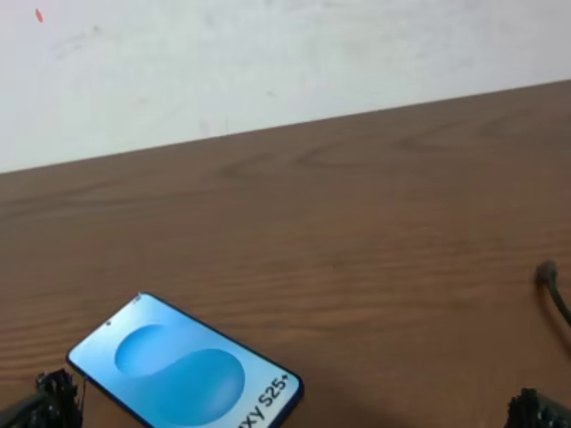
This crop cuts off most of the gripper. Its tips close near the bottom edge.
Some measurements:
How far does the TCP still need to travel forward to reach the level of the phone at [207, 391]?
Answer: About 14.6 cm, forward only.
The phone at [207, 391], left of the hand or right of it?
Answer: The answer is left.
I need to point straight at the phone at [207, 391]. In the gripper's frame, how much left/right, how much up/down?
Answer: Move the gripper 5.1 cm to the left and 12.7 cm down.
